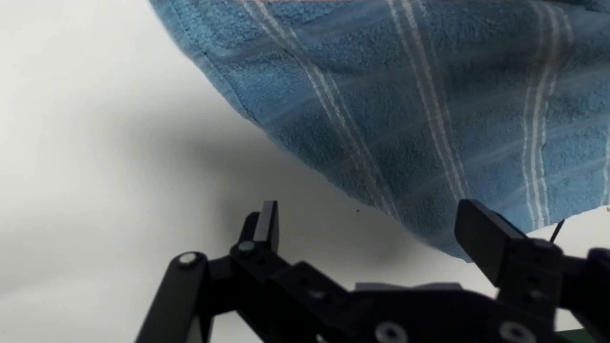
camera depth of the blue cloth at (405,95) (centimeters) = 20
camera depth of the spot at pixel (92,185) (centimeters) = 23
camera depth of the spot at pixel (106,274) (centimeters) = 29
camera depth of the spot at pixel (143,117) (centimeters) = 21
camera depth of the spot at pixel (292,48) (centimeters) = 17
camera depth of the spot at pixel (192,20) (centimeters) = 17
